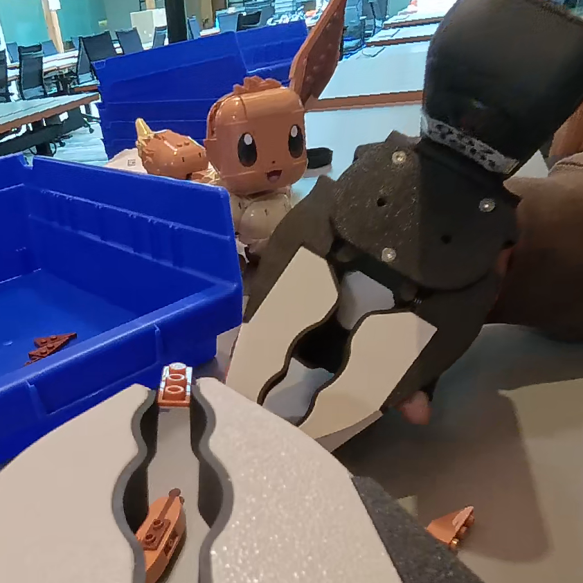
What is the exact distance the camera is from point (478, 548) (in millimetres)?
220

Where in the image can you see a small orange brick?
(176, 386)

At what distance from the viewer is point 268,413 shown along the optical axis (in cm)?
11.2

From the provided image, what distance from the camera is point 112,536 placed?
74mm

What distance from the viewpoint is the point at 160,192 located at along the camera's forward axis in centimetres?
36.8

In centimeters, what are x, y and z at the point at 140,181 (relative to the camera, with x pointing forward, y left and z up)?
(38.2, 10.3, 7.0)

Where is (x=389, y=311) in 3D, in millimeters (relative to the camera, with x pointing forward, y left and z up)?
(248, -37, -11)

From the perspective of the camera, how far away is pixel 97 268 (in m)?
0.446

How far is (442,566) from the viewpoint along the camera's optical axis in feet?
0.255

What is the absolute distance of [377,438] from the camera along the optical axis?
0.285m

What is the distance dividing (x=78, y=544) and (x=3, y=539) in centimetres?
1.1

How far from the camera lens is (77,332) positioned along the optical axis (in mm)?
395

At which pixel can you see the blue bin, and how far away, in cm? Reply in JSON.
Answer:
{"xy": [12, 268], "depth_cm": 50.4}

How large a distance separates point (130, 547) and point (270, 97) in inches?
15.40
